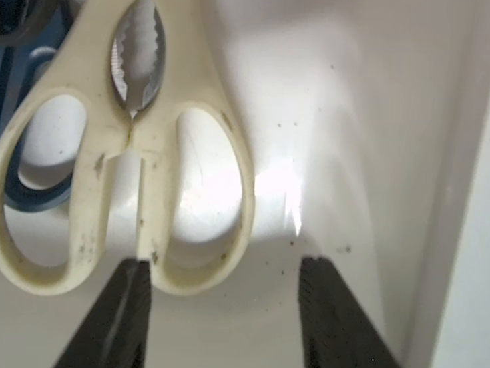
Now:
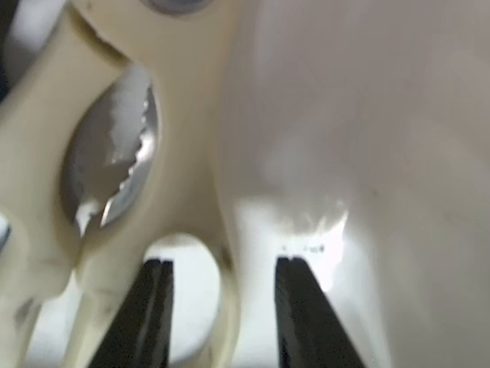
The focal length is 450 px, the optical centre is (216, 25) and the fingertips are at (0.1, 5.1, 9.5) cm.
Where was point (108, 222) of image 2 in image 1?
[146, 104]
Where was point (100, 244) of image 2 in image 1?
[142, 117]
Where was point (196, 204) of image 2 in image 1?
[198, 81]
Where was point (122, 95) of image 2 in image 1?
[139, 13]
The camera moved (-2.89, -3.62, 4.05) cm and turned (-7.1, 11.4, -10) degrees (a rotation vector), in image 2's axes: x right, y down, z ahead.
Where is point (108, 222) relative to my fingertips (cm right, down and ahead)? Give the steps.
Match in image 1: (146, 104)
Lens distortion: small
Corrected for the turn = (146, 104) rotated by (7.1, -11.4, 10) degrees = (43, 28)
Disparity in y = 28 - 222 = -194 px
Pixels from centre = 28 - 25 = 3 px
Depth = (focal length * move down - pixels from centre * move ahead) / disparity = (450 * (-3.62) - 3 * 4.05) / (-194) = (-1629 - 12.15) / (-194) = -1641.15 / (-194) = 8.5 cm
Right of the camera ≈ -2.0 cm
Down from the camera ≈ 3.4 cm
Offset = (right, down, depth) - fingertips = (-2.0, 3.4, 8.5) - (0.1, 5.1, 9.5) = (-2.1, -1.7, -1.0) cm
Is that point where the fingertips would close? no
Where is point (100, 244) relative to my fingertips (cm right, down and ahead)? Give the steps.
Match in image 1: (142, 117)
Lens distortion: small
Corrected for the turn = (142, 117) rotated by (7.1, -11.4, 10) degrees = (37, 41)
Disparity in y = 41 - 244 = -203 px
Pixels from centre = 41 - 25 = 16 px
Depth = (focal length * move down - pixels from centre * move ahead) / disparity = (450 * (-3.62) - 16 * 4.05) / (-203) = (-1629 - 64.8) / (-203) = -1693.8 / (-203) = 8.3 cm
Right of the camera ≈ -2.1 cm
Down from the camera ≈ 3.8 cm
Offset = (right, down, depth) - fingertips = (-2.1, 3.8, 8.3) - (0.1, 5.1, 9.5) = (-2.2, -1.3, -1.2) cm
Is that point where the fingertips would close? maybe
